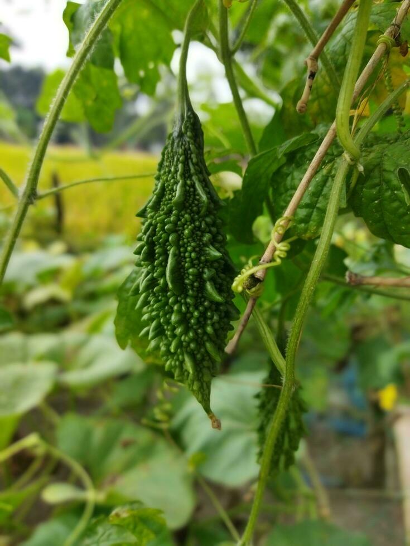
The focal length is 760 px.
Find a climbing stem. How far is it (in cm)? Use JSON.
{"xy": [303, 309], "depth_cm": 28.9}
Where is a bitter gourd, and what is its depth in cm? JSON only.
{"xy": [184, 265], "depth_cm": 29.3}
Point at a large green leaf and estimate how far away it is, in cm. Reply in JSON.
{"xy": [130, 464], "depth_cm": 73.0}
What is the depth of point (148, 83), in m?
0.405
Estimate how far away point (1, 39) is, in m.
0.375
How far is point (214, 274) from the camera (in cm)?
29.2
